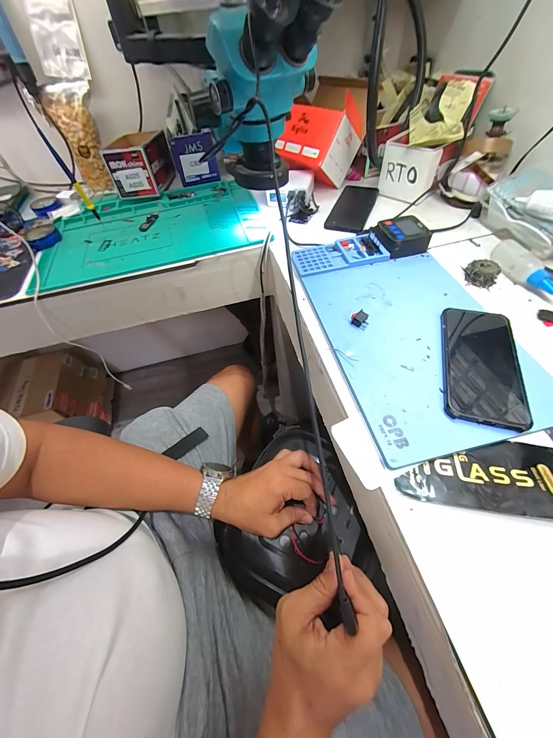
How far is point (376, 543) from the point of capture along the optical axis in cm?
33.1

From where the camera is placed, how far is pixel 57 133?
2.087 ft

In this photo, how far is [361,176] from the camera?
0.68m

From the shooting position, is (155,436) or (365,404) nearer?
(365,404)

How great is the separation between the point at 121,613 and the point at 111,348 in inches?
44.33

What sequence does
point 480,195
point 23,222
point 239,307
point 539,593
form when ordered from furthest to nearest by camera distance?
point 239,307 > point 23,222 > point 480,195 > point 539,593

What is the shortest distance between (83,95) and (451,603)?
1102 mm

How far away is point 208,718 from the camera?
0.29 m

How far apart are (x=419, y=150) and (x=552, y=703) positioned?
2.376 ft

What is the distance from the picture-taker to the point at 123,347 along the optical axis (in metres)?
1.19

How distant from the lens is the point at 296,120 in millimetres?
581

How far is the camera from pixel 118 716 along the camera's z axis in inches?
8.18

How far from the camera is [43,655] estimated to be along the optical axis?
0.666 feet

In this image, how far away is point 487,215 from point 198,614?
0.76 m

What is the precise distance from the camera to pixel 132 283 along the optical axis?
0.51m

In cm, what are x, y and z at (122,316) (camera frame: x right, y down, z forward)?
(-30.8, -10.4, 56.4)

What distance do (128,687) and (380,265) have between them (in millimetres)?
557

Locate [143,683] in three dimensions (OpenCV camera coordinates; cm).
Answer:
(-10.9, 25.8, 23.1)

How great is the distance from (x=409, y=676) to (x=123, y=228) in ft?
2.88

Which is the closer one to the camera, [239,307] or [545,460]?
[545,460]

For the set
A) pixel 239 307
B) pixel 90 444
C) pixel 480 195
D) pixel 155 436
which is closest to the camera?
pixel 90 444

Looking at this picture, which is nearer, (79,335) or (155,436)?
(155,436)

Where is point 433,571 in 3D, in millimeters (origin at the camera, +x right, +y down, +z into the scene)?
(130, 168, 234)
